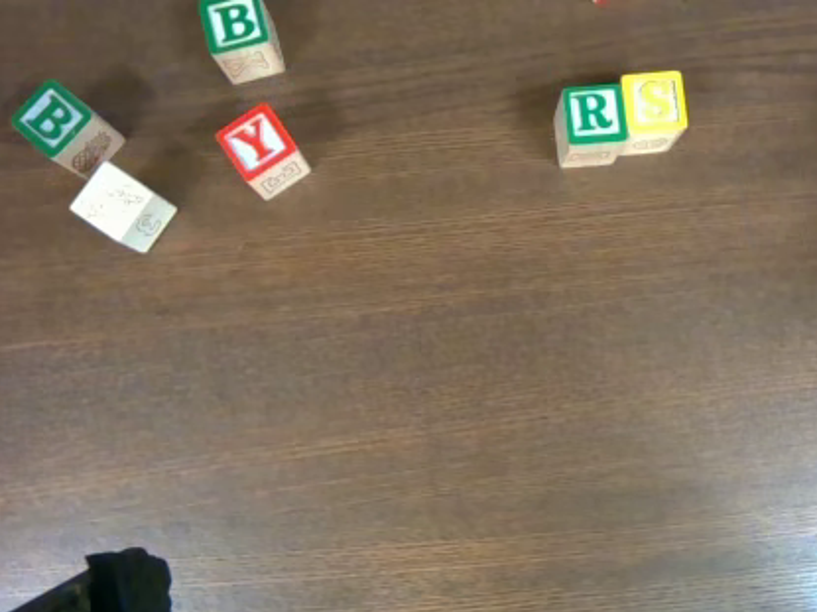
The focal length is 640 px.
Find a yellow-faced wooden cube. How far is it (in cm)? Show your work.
Position in the image: (652, 89)
Opposite edges: (627, 113), (686, 113)
Apparent size = 686 - 627 = 59 px
True size ≈ 3.0 cm
Depth = focal length * true size / apparent size = 640 * 3.0 / 59 = 32.5 cm
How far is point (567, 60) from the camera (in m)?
0.350
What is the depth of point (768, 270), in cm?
34.4
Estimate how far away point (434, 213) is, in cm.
34.2
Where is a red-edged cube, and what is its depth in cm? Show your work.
Position in the image: (258, 146)
Opposite edges: (239, 169), (288, 136)
Apparent size = sqrt((288 - 239)^2 + (169 - 136)^2) = 59 px
True size ≈ 2.9 cm
Depth = focal length * true size / apparent size = 640 * 2.9 / 59 = 31.5 cm
